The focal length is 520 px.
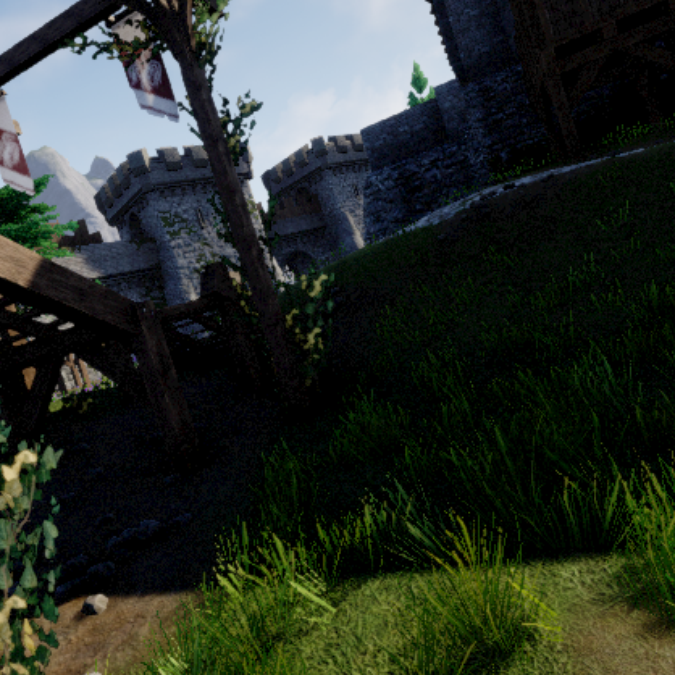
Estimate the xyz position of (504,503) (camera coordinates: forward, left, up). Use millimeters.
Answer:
(4159, -1286, -1263)

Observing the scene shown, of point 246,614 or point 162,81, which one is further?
point 162,81

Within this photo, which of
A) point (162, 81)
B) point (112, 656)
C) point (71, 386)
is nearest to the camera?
point (112, 656)

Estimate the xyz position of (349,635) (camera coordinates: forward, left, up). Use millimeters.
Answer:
(3195, -63, -1757)

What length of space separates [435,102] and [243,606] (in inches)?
817

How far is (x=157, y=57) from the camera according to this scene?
341 inches

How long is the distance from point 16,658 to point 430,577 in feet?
8.55

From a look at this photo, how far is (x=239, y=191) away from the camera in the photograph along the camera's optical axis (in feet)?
27.0

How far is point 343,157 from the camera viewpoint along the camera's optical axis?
180ft

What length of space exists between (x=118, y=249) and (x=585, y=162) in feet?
119

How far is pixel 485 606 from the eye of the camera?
292 centimetres

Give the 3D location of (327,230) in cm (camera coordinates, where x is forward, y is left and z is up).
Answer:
(5665, 127, 1213)

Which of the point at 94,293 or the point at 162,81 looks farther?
the point at 162,81

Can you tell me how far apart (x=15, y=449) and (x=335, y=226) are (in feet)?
162

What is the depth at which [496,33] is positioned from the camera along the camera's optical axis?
1996 centimetres

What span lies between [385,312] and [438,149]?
1183 centimetres

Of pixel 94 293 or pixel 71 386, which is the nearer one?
pixel 94 293

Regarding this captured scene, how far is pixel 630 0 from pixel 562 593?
593 inches

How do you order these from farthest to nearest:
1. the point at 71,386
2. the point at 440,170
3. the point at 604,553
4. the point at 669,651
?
the point at 71,386 → the point at 440,170 → the point at 604,553 → the point at 669,651

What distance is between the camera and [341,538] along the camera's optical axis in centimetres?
410

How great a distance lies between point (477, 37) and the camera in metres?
20.2

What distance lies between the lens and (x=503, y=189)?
12.9 meters

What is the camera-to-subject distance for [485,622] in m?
2.88
